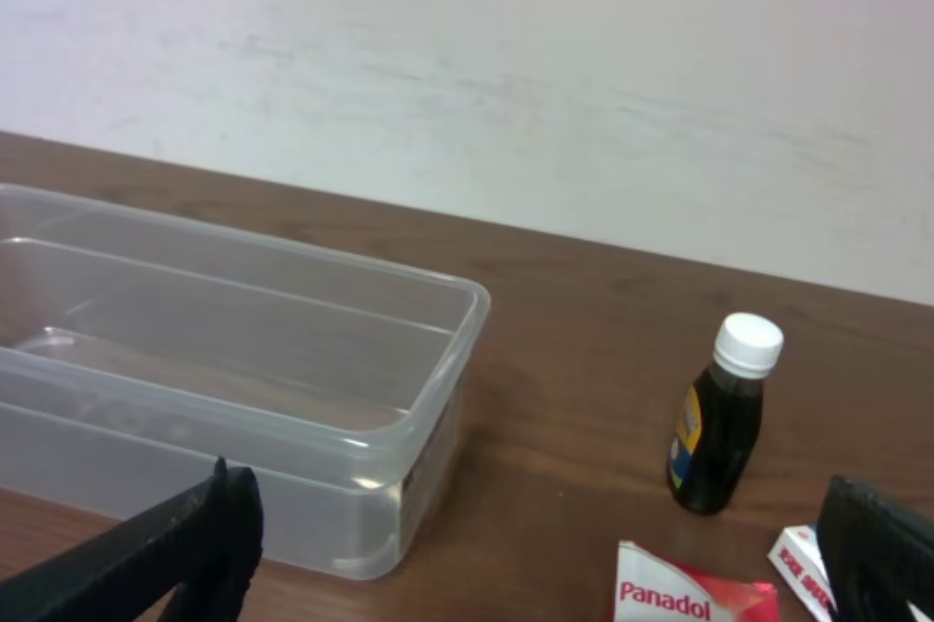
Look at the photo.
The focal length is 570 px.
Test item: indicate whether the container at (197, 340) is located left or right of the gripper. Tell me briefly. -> Left, I think.
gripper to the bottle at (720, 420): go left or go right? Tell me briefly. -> Right for the bottle at (720, 420).
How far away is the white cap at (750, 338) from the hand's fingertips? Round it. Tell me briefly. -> It measures 8 inches.
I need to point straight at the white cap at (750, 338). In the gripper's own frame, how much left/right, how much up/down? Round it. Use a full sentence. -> The gripper should go 4 inches to the right and 2 inches down.
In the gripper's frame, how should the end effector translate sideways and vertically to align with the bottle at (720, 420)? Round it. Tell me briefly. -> Shift 4 inches to the right and 4 inches down.
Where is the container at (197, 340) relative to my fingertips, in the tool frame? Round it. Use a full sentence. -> Move the gripper 8 inches to the left, 4 inches down and 9 inches forward.
